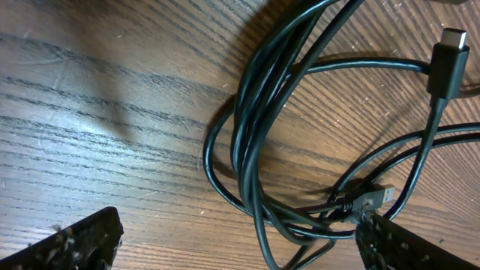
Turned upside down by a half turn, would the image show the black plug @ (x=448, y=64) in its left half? yes
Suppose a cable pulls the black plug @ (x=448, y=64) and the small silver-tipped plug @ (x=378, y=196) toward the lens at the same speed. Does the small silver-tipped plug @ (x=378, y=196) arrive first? no
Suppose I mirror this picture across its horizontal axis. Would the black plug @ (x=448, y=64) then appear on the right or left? right
